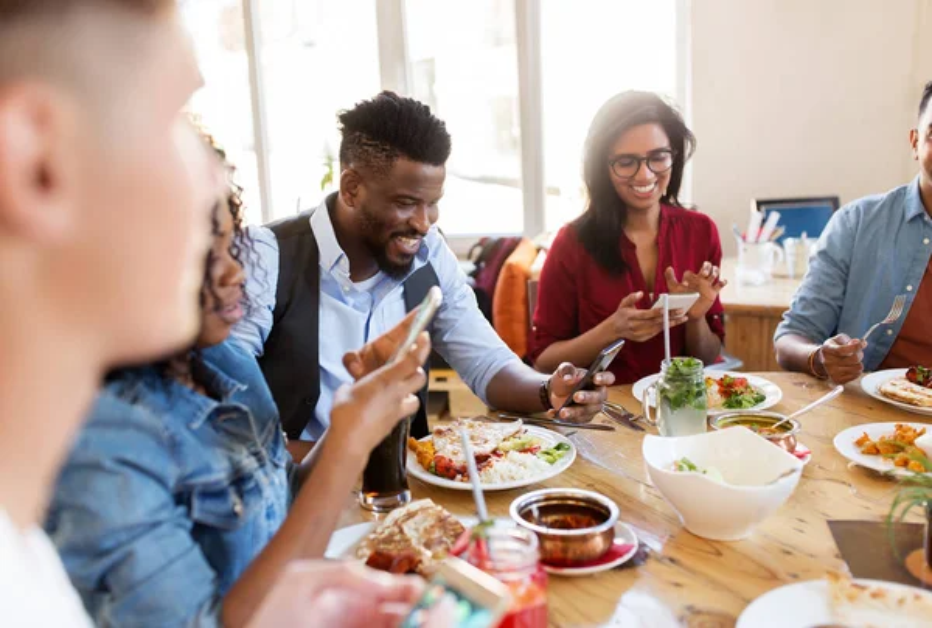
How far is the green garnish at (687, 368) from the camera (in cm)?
142.3
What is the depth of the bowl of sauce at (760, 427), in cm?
147.3
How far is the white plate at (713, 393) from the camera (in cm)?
176.3
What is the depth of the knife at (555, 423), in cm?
161.0
